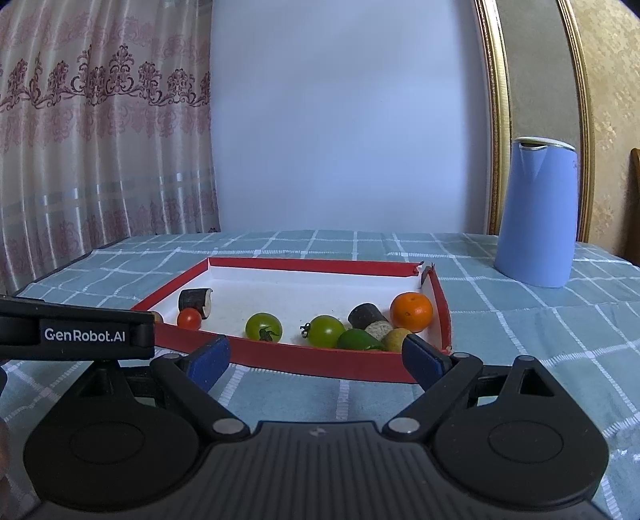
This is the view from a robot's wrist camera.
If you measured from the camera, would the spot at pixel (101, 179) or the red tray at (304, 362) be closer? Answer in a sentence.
The nearer to the camera, of the spot at pixel (101, 179) and the red tray at (304, 362), is the red tray at (304, 362).
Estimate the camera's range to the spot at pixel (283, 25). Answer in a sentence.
From the look of it, the spot at pixel (283, 25) is 99.0 cm from the camera.
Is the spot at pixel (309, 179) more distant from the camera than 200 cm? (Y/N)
N.
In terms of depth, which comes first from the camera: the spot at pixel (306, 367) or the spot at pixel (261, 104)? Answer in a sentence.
Out of the spot at pixel (306, 367) and the spot at pixel (261, 104), closest to the camera is the spot at pixel (306, 367).
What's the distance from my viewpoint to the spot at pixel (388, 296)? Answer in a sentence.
The camera sees the spot at pixel (388, 296) at a depth of 36.3 cm.
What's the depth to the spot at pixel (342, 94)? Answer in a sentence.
The camera depth at the spot at pixel (342, 94) is 102.0 cm.
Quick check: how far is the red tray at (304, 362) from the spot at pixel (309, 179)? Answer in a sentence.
The 3D distance between the red tray at (304, 362) and the spot at pixel (309, 179) comes to 104.9 cm.
